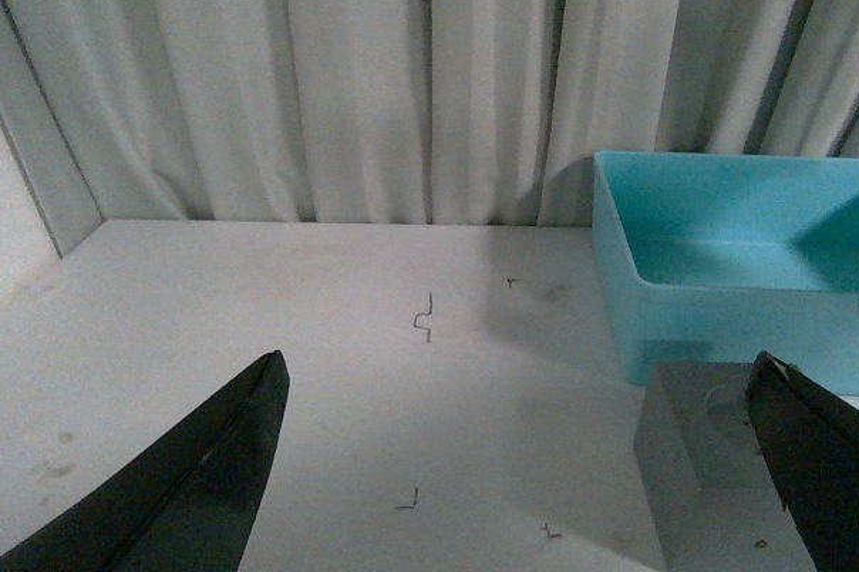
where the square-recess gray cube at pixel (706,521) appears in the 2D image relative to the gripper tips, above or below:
below
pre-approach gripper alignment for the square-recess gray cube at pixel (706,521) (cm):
12.1 to the right and 20.2 down
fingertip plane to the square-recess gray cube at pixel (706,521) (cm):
10.1
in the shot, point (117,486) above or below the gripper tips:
below
